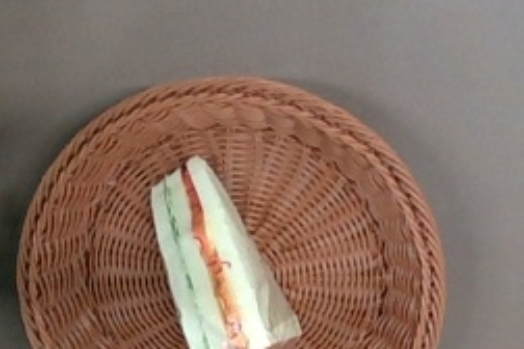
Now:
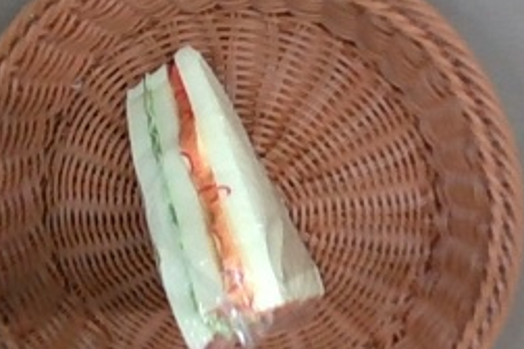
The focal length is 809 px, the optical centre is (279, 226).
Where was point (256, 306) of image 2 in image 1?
[251, 348]
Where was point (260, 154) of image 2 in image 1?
[251, 232]
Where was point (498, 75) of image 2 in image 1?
[427, 168]
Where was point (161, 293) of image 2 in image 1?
[179, 338]
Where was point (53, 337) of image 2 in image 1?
out of view
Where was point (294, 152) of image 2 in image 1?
[276, 230]
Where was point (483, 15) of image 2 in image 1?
[414, 125]
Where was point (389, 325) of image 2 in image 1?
out of view
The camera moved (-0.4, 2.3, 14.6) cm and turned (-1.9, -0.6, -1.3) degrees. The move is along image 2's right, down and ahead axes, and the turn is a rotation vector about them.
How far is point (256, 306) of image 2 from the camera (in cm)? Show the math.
In image 1: (251, 348)
Lens distortion: small
Without the rotation = (251, 348) rotated by (1.9, 0.6, 1.3) degrees = (257, 320)
Parallax in y = 320 - 306 = 14 px
Pixels from centre = 320 - 226 = 94 px
Depth = (focal length · move down - pixels from centre · move ahead) / parallax = (809 · 2.3 - 94 · 14.6) / 14 = (1860.7 - 1372.4) / 14 = 488.3 / 14 = 34.9 cm
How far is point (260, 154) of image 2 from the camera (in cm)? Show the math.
In image 1: (251, 232)
Lens distortion: small
Without the rotation = (251, 232) rotated by (1.9, 0.6, 1.3) degrees = (260, 205)
Parallax in y = 205 - 154 = 51 px
Pixels from centre = 205 - 226 = -21 px
Depth = (focal length · move down - pixels from centre · move ahead) / parallax = (809 · 2.3 - (-21) · 14.6) / 51 = (1860.7 - (-306.6)) / 51 = 2167.3 / 51 = 42.5 cm
